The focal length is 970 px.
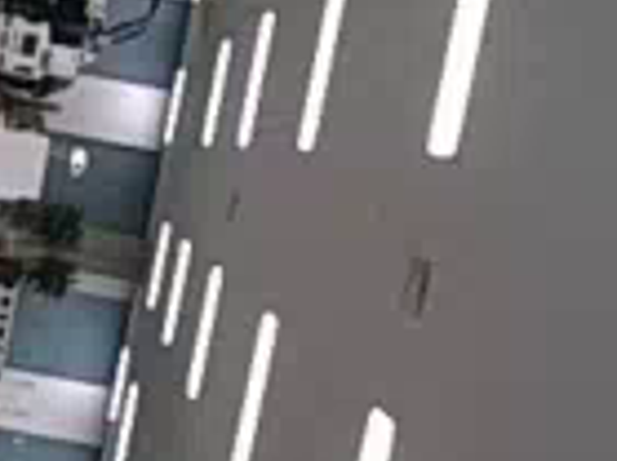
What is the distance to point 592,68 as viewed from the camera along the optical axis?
3426mm

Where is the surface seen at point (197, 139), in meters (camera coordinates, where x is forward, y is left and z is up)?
(12.022, 1.400, 1.136)

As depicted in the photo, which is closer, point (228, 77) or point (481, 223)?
point (481, 223)

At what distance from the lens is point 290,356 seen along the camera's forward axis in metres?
6.173

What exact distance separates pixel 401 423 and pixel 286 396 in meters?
1.925

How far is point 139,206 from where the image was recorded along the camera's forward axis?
14930 mm

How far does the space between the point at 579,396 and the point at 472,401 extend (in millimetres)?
676

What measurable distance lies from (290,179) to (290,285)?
0.927 meters

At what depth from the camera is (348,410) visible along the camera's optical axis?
4.976 m

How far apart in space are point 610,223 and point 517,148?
75.1cm

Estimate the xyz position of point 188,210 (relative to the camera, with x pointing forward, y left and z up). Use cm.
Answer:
(1155.4, 145.2, 24.0)

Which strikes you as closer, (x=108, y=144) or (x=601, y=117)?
(x=601, y=117)

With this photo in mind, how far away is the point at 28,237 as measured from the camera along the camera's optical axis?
14.525 m

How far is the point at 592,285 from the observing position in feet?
10.382

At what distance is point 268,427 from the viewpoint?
20.975 ft

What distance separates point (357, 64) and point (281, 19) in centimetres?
258.1

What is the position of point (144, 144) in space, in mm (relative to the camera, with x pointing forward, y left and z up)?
(14837, 2556, 1348)

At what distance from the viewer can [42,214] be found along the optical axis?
14.555 meters

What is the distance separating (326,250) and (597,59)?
272.4cm

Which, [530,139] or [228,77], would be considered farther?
[228,77]

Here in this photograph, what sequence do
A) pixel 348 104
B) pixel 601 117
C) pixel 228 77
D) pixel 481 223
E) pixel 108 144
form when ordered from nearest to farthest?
pixel 601 117 < pixel 481 223 < pixel 348 104 < pixel 228 77 < pixel 108 144

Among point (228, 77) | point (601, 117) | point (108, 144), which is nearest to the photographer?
point (601, 117)

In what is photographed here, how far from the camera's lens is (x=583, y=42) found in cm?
352.1
